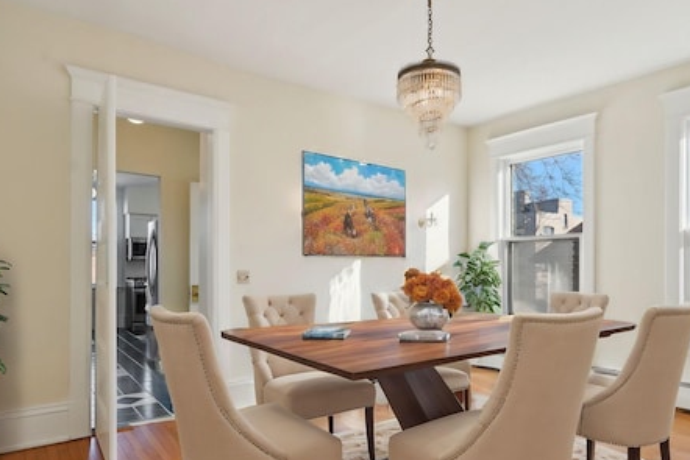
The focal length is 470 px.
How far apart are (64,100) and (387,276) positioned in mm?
3123

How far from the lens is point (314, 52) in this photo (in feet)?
12.3

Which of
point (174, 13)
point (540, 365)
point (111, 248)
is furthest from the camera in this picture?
point (174, 13)

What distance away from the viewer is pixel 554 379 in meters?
1.40

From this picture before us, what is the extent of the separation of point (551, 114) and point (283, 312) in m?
3.55

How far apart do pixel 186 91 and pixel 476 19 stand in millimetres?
2194

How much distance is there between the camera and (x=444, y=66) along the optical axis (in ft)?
8.31

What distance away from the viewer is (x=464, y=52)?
12.3 ft

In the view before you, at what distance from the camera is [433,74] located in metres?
2.52

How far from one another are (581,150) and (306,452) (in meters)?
4.21

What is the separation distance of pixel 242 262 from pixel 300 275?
0.57 meters

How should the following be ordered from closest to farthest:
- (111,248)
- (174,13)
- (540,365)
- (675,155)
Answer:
1. (540,365)
2. (111,248)
3. (174,13)
4. (675,155)

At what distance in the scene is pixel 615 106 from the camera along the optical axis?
4.33 metres

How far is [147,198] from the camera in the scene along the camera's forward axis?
831 centimetres

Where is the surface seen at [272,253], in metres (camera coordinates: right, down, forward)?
(-0.63, 0.21, 4.10)

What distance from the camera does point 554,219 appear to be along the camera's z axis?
488 centimetres

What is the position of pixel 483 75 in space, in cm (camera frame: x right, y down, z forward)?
(122, -134, 421)

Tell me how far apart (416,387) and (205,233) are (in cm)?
278

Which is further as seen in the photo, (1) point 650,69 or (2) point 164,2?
(1) point 650,69

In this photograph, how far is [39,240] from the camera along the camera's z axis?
3.11 meters

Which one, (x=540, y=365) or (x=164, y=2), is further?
(x=164, y=2)

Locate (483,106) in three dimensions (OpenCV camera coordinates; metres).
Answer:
(1.46, -1.28, 5.01)

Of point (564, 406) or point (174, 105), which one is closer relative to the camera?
point (564, 406)
